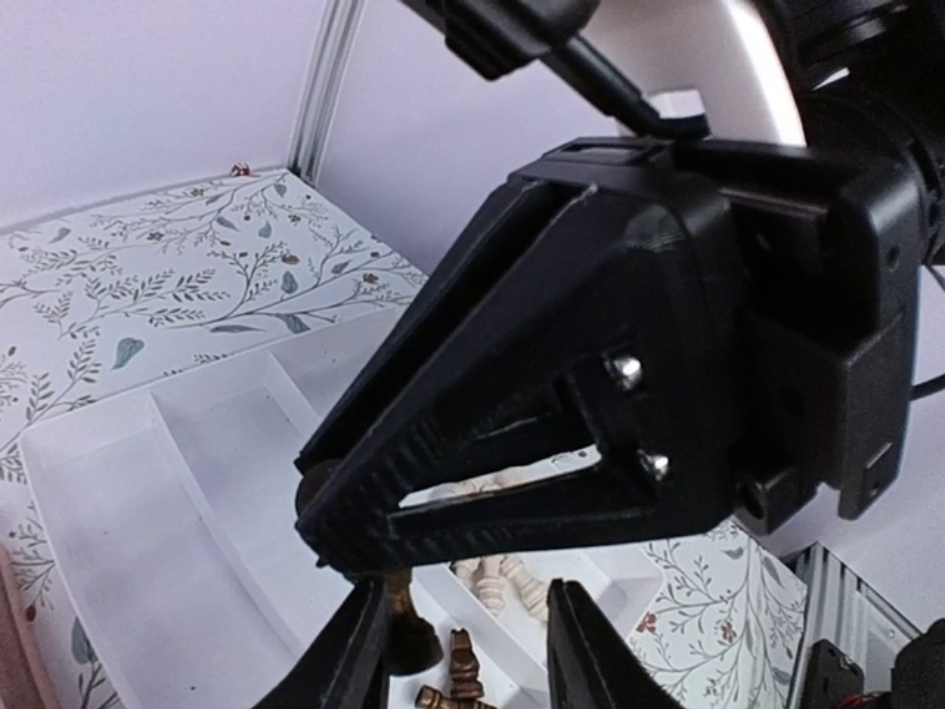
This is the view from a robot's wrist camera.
Q: how far are the fingertips from the white tray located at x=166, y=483 in millimeters? Tell me briefly.
The fingertips are 217 millimetres from the white tray.

